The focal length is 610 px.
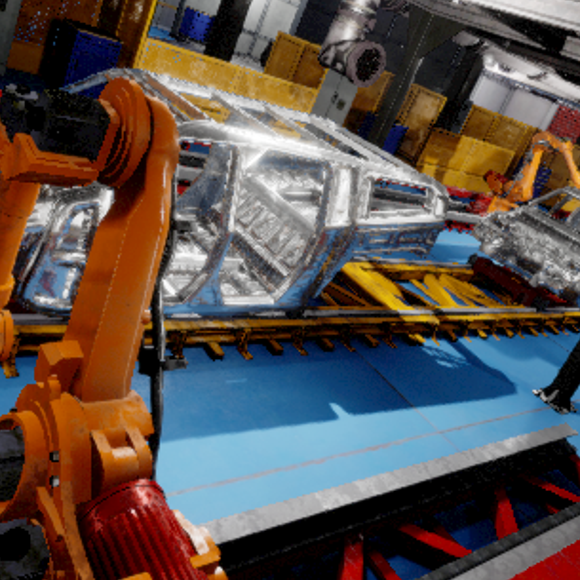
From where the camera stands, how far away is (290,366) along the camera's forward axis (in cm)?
542

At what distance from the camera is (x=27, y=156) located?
6.60 ft

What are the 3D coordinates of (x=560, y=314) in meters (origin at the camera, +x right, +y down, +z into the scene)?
(3.96, 0.30, 9.26)

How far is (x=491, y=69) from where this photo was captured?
103ft

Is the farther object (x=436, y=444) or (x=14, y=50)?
(x=14, y=50)

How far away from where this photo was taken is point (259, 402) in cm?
479

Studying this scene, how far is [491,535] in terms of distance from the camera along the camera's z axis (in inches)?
179

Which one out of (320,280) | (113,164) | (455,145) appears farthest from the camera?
(455,145)

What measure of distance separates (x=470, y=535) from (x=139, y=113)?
375 cm

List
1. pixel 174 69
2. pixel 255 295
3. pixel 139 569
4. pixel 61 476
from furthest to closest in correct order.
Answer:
pixel 174 69
pixel 255 295
pixel 61 476
pixel 139 569

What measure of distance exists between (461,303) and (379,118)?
2.85 metres

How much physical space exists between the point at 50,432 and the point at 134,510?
0.36 m

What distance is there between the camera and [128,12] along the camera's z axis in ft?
32.7

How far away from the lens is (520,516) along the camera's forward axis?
4.89 m

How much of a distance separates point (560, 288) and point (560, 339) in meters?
0.88

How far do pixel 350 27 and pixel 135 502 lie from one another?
7150 millimetres

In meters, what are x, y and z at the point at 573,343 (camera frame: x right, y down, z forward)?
(4.03, 0.70, 9.05)

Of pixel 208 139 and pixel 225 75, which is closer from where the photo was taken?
pixel 208 139

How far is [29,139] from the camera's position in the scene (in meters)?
2.11

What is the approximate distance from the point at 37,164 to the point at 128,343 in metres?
0.70

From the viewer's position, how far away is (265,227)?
5.88 metres

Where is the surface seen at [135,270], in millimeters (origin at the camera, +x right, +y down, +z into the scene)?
(-555, -78, 2164)

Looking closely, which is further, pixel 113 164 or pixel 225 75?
pixel 225 75
